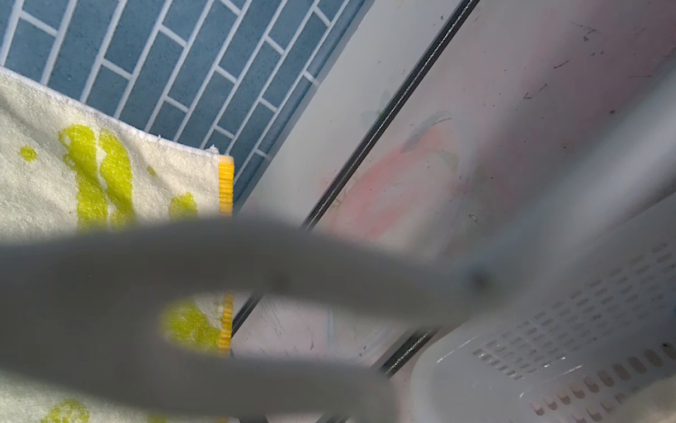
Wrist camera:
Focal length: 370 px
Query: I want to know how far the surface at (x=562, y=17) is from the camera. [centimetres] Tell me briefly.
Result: The camera is separated from the surface at (x=562, y=17) by 38.7cm.
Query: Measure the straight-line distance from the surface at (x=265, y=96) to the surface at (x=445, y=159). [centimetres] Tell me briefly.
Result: The Euclidean distance from the surface at (x=265, y=96) to the surface at (x=445, y=159) measures 26.0cm.
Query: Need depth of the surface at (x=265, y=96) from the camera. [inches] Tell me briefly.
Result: In this image, the depth of the surface at (x=265, y=96) is roughly 20.8in.
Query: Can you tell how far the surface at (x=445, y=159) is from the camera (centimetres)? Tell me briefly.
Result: Measured from the camera, the surface at (x=445, y=159) is 40.7cm away.
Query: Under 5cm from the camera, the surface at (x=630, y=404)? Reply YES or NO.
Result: NO.
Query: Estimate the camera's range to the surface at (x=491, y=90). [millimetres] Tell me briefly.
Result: In this image, the depth of the surface at (x=491, y=90) is roughly 401mm.
